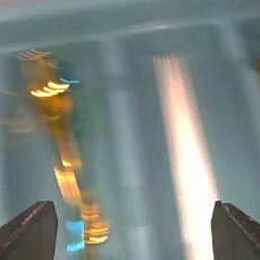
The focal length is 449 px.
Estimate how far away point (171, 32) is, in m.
0.461
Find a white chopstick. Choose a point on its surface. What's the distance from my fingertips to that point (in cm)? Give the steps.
Where the fingertips would meet: pixel (131, 211), depth ≈ 14.9 cm
White chopstick: pixel (186, 164), depth ≈ 44.9 cm
Forward = object depth - fingertip depth = 44.9 - 14.9 = 30.0 cm
Right of the fingertips ≈ 5.6 cm
Down from the fingertips ≈ -0.6 cm
Total distance = sqrt(forward^2 + right^2 + down^2) = sqrt(30.0^2 + 5.6^2 + (-0.6)^2) = 30.5 cm
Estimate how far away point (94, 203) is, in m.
0.433
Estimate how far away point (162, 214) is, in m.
0.410
